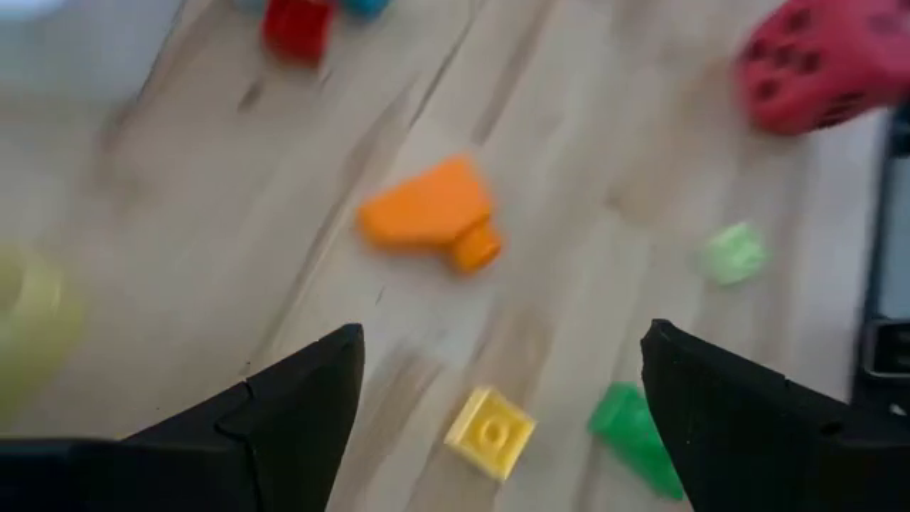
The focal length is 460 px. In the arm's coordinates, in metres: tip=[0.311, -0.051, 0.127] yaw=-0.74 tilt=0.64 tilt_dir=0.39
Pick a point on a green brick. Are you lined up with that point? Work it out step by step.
Green brick: at (636, 433)
Where the gripper would land if lowered vertically: (397, 355)
Error right in the picture ≈ 0.124 m
Error up in the picture ≈ -0.041 m
Picture right, in the arm's axes = (cos(yaw), sin(yaw)) = (cos(-0.74), sin(-0.74)) = (0.738, -0.674)
Picture up, in the arm's axes = (-sin(yaw), cos(yaw)) = (0.674, 0.738)
Move = error right · picture right + error up · picture up = 0.124 · (0.738, -0.674) + (-0.041) · (0.674, 0.738) = (0.064, -0.114) m
Target = tip + move = (0.311, -0.051) + (0.064, -0.114) = (0.375, -0.165) m
Distance to move = √(0.064² + (-0.114)²) = 0.131 m
Lined up (within 0.02 m)? 0.131 ≥ 0.02, so no
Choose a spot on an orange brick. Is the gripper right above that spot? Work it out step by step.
Orange brick: at (428, 218)
Where the gripper would land if lowered vertically: (397, 355)
Error right in the picture ≈ 0.009 m
Error up in the picture ≈ 0.067 m
Picture right, in the arm's axes = (cos(yaw), sin(yaw)) = (cos(-0.74), sin(-0.74)) = (0.738, -0.674)
Picture up, in the arm's axes = (-sin(yaw), cos(yaw)) = (0.674, 0.738)
Move = error right · picture right + error up · picture up = 0.009 · (0.738, -0.674) + 0.067 · (0.674, 0.738) = (0.052, 0.043) m
Target = tip + move = (0.311, -0.051) + (0.052, 0.043) = (0.363, -0.008) m
Distance to move = √(0.052² + 0.043²) = 0.067 m
Lined up (within 0.02 m)? 0.067 ≥ 0.02, so no
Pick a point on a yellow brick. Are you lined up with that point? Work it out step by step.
Yellow brick: at (491, 430)
Where the gripper would land if lowered vertically: (397, 355)
Error right in the picture ≈ 0.045 m
Error up in the picture ≈ -0.037 m
Picture right, in the arm's axes = (cos(yaw), sin(yaw)) = (cos(-0.74), sin(-0.74)) = (0.738, -0.674)
Picture up, in the arm's axes = (-sin(yaw), cos(yaw)) = (0.674, 0.738)
Move = error right · picture right + error up · picture up = 0.045 · (0.738, -0.674) + (-0.037) · (0.674, 0.738) = (0.008, -0.058) m
Target = tip + move = (0.311, -0.051) + (0.008, -0.058) = (0.319, -0.109) m
Distance to move = √(0.008² + (-0.058)²) = 0.059 m
Lined up (within 0.02 m)? 0.059 ≥ 0.02, so no
